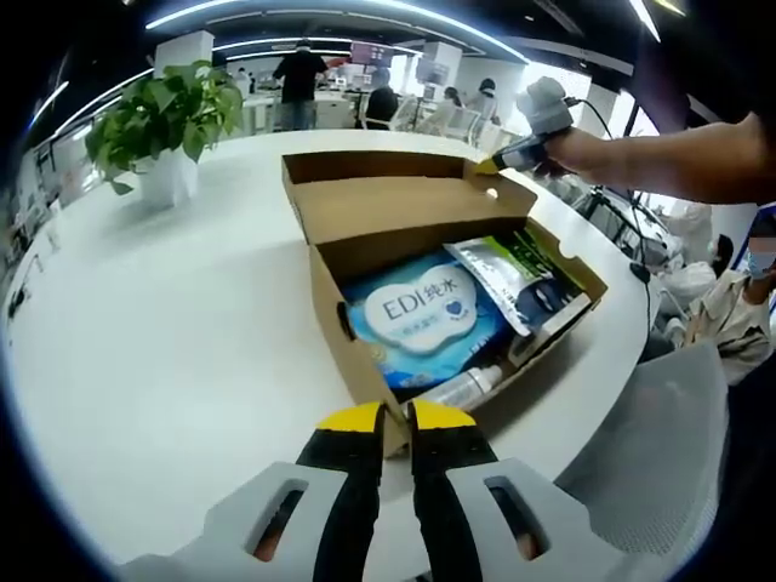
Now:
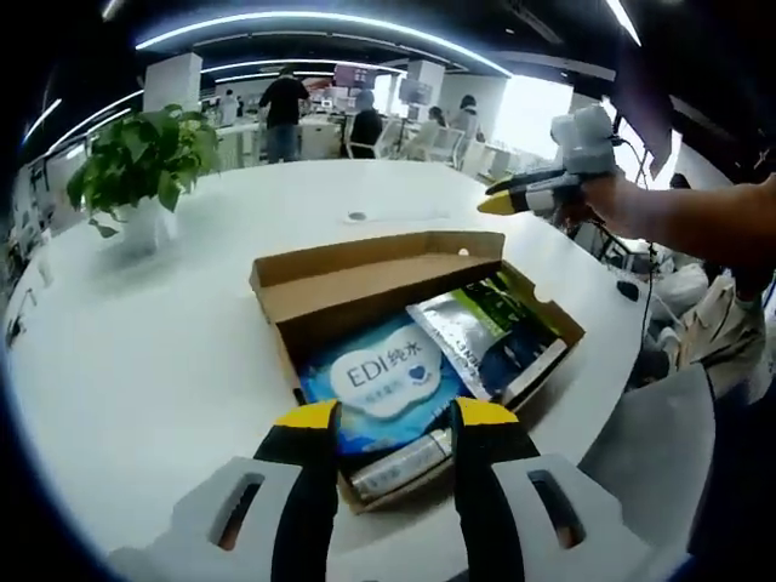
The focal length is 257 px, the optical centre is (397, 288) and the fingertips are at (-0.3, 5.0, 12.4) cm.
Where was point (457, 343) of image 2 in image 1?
[494, 281]
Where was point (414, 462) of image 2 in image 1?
[452, 401]
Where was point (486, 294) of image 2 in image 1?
[515, 245]
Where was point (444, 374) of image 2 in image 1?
[479, 312]
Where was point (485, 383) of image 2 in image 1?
[522, 319]
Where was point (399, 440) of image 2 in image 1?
[436, 377]
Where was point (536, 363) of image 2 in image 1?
[565, 309]
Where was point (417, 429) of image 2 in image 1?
[454, 367]
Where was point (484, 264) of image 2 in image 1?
[512, 217]
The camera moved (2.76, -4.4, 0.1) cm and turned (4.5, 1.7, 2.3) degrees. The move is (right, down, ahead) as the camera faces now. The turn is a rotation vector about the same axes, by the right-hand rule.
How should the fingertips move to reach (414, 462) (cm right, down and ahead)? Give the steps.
Match in image 1: (452, 401)
Lens distortion: too large to triangulate
Depth by eye: about 17.3 cm
Right of the camera: about 1.3 cm
Down from the camera: about 14.1 cm
From the fingertips = (right, down, depth) - fingertips = (1.3, 14.1, 17.3) - (-0.3, 5.0, 12.4) = (1.6, 9.1, 4.9) cm
If I closed now, would that point be between the fingertips? no
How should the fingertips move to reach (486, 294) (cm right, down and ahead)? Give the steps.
Match in image 1: (515, 245)
Lens distortion: too large to triangulate
Depth by eye: about 29.3 cm
Right of the camera: about 10.7 cm
Down from the camera: about 0.6 cm
From the fingertips = (right, down, depth) - fingertips = (10.7, 0.6, 29.3) - (-0.3, 5.0, 12.4) = (11.0, -4.4, 16.9) cm
If I closed now, would that point be between the fingertips? no
